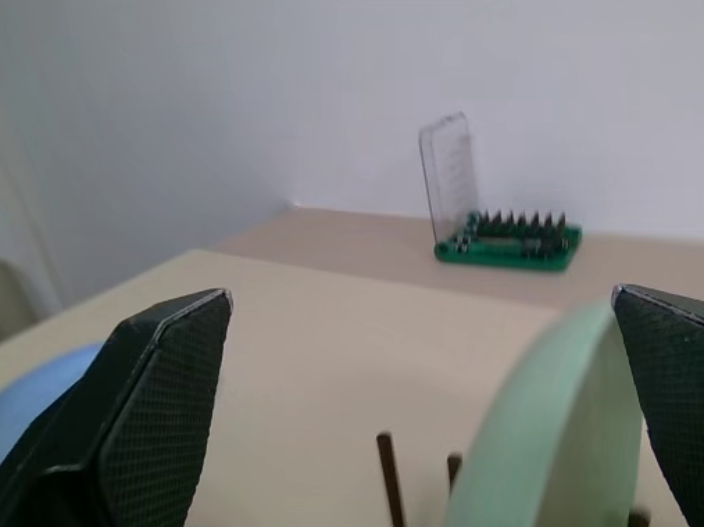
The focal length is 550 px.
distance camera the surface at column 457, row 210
70.2 cm
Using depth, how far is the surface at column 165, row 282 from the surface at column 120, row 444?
70.9 cm
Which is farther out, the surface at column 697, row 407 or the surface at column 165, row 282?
the surface at column 165, row 282
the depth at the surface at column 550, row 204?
66.6 cm
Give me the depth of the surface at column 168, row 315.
7.9 cm
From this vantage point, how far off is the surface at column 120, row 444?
6.1 cm
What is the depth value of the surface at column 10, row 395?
48.3 cm
